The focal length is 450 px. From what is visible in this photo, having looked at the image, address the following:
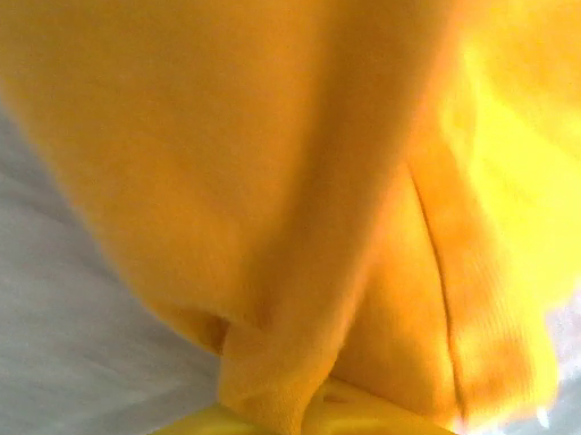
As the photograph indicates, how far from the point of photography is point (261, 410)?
7.2 centimetres

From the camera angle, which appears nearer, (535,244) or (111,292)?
(111,292)

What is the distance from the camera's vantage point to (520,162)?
0.101 meters

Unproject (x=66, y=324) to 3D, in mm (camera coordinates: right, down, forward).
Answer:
(-35, 17, 68)

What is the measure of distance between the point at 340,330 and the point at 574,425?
10.25 inches

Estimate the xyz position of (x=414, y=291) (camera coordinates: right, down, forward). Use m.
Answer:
(0.025, 0.015, 0.088)

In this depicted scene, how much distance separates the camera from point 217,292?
0.075 meters

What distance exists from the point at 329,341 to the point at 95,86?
0.180ft

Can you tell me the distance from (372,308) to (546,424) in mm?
208

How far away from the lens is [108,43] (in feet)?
0.197

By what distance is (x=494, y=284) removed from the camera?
0.092 metres

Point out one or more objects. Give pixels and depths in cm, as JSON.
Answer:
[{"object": "orange cloth", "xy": [260, 189], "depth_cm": 7.5}]

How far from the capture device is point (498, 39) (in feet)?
0.275

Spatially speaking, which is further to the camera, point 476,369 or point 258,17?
point 476,369

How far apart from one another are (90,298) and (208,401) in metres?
0.039

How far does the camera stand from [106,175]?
0.065 metres

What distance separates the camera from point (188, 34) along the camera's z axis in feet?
0.208
